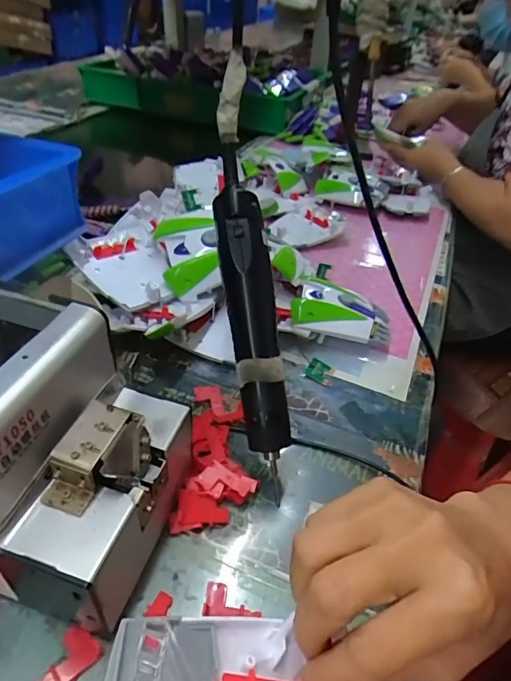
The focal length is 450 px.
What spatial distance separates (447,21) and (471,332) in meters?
1.668

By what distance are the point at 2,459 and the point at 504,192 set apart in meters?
0.694

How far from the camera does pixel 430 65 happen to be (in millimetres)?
1525

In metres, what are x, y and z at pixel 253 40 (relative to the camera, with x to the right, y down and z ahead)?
(-0.008, -1.414, 2.137)

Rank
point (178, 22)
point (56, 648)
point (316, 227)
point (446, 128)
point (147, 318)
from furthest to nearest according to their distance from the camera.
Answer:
point (178, 22) > point (446, 128) > point (316, 227) > point (147, 318) > point (56, 648)

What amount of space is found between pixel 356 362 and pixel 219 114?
27.2 cm

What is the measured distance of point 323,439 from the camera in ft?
1.303

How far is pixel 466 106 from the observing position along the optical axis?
0.874 metres

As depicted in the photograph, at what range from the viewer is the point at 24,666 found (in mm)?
259

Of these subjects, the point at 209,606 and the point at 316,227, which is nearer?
the point at 209,606

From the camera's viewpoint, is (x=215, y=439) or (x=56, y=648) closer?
(x=56, y=648)

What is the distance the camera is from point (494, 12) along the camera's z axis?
62.2 cm

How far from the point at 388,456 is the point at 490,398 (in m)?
0.518

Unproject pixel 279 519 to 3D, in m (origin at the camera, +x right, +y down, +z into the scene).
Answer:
(0.018, 0.134, 0.340)

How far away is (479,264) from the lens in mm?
759

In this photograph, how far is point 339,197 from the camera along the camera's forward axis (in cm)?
73.9

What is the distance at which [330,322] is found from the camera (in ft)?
1.503

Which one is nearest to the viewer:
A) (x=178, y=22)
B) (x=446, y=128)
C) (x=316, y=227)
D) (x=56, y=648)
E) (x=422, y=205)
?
(x=56, y=648)

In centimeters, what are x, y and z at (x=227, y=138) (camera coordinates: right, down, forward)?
(-2.1, -15.0, 33.8)

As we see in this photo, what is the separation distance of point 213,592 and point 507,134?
0.701m

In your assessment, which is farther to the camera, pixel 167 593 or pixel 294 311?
pixel 294 311

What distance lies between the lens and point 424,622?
0.151 metres

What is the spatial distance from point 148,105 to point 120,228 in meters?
0.747
